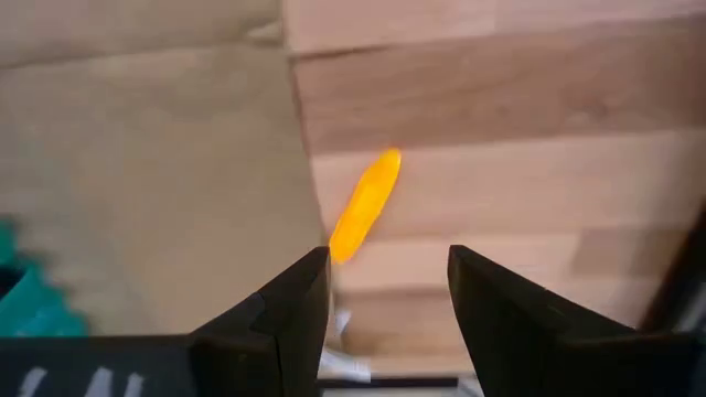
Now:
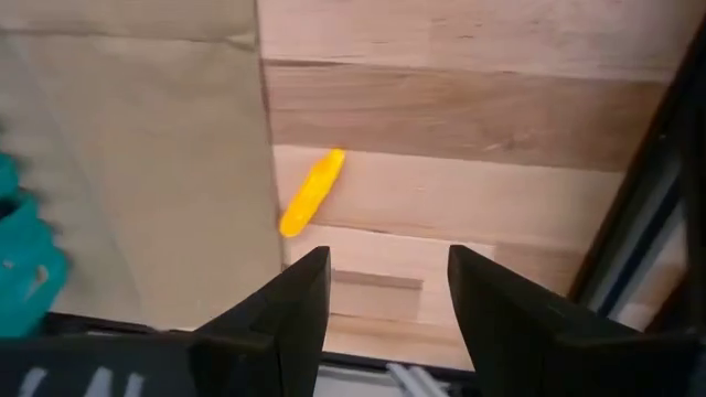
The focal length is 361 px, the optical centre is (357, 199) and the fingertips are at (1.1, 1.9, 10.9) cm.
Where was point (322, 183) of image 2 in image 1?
[375, 194]
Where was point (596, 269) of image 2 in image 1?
[694, 247]
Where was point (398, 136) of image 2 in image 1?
[463, 124]
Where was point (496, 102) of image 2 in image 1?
[583, 62]
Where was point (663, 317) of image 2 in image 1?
out of view
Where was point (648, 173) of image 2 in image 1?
out of view
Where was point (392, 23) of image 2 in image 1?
out of view
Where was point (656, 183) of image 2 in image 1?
out of view
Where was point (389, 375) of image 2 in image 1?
[458, 391]
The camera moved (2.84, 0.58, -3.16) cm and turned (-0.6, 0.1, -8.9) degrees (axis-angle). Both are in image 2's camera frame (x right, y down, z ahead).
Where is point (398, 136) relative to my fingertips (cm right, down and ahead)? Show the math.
Same point in image 1: (463, 124)
Lens distortion: small
Corrected for the turn = (463, 124) rotated by (0.6, -0.1, 8.9) degrees = (473, 137)
Disparity in x = 473 − 398 = 75 px
Pixels from centre = 473 − 357 = 116 px
Depth = (focal length × move right − pixels from centre × move ahead) ÷ disparity = (361 × 2.84 − 116 × (-3.16)) ÷ 75 = (1025.24 − (-366.56)) ÷ 75 = 1391.8 ÷ 75 = 18.6 cm
Right of the camera = (x − centre x) × depth ÷ focal length = (398 − 357) × 18.6 ÷ 361 = 2.1 cm
Down from the camera = (y − centre y) × depth ÷ focal length = (136 − 199) × 18.6 ÷ 361 = -3.2 cm
Offset = (right, down, depth) − fingertips = (2.1, -3.2, 18.6) − (1.1, 1.9, 10.9) = (1.0, -5.1, 7.7) cm
Between the fingers? no
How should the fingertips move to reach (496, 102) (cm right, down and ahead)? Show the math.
Same point in image 1: (583, 62)
Lens distortion: small
Corrected for the turn = (583, 62) rotated by (0.6, -0.1, 8.9) degrees = (602, 95)
Disparity in x = 602 − 496 = 106 px
Pixels from centre = 602 − 357 = 245 px
Depth = (focal length × move right − pixels from centre × move ahead) ÷ disparity = (361 × 2.84 − 245 × (-3.16)) ÷ 106 = (1025.24 − (-774.2)) ÷ 106 = 1799.44 ÷ 106 = 17.0 cm
Right of the camera = (x − centre x) × depth ÷ focal length = (496 − 357) × 17.0 ÷ 361 = 6.5 cm
Down from the camera = (y − centre y) × depth ÷ focal length = (102 − 199) × 17.0 ÷ 361 = -4.6 cm
Offset = (right, down, depth) − fingertips = (6.5, -4.6, 17.0) − (1.1, 1.9, 10.9) = (5.4, -6.5, 6.1) cm
Between the fingers? no
